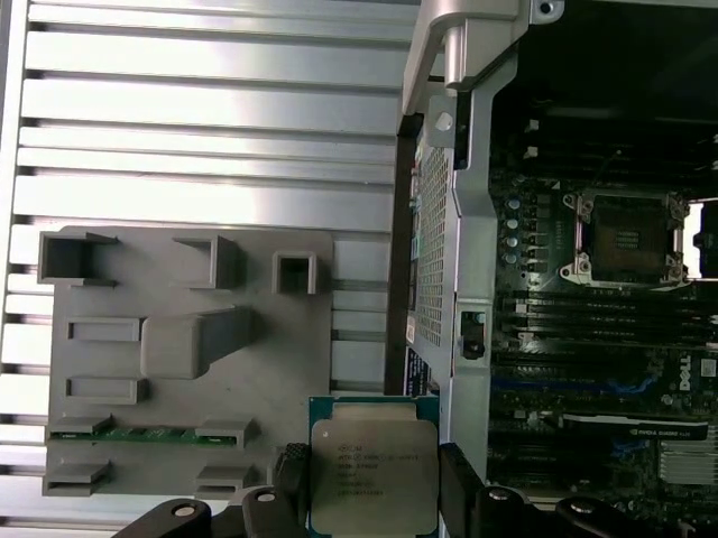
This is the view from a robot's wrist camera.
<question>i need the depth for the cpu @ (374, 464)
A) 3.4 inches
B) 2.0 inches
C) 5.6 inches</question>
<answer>C) 5.6 inches</answer>
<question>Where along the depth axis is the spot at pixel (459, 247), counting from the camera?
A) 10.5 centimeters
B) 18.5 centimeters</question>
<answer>B) 18.5 centimeters</answer>
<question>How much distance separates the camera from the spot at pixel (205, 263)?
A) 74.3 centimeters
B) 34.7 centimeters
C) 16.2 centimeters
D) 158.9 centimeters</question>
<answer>B) 34.7 centimeters</answer>
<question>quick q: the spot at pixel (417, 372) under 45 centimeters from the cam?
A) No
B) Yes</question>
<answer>B) Yes</answer>
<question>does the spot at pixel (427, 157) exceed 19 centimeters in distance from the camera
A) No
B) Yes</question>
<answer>B) Yes</answer>
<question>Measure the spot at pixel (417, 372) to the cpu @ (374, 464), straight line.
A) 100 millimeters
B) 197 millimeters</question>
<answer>B) 197 millimeters</answer>
